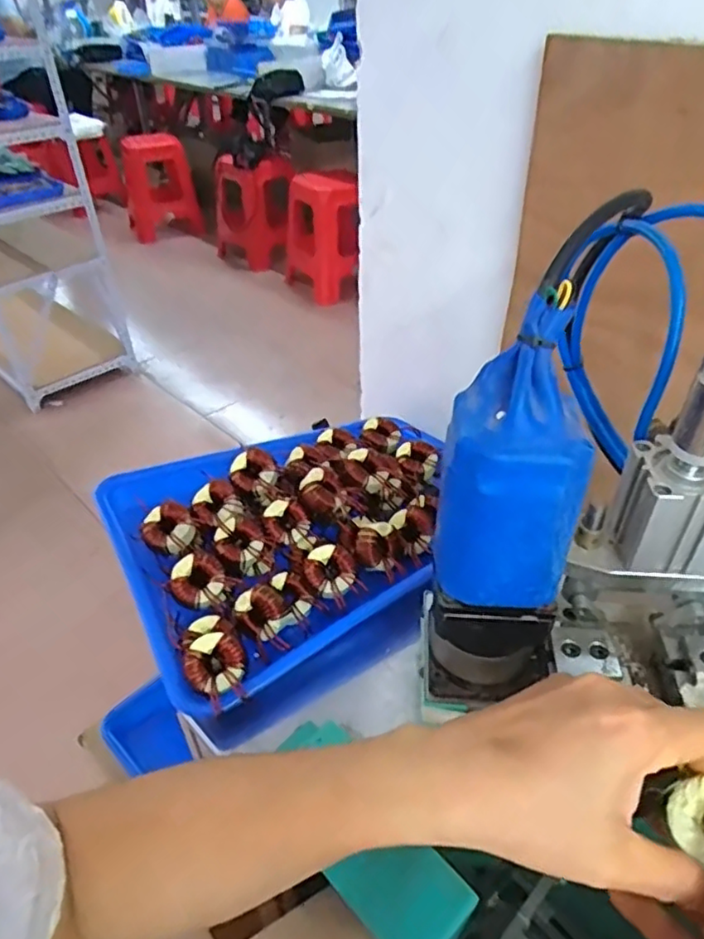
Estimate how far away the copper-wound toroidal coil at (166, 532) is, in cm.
49.0
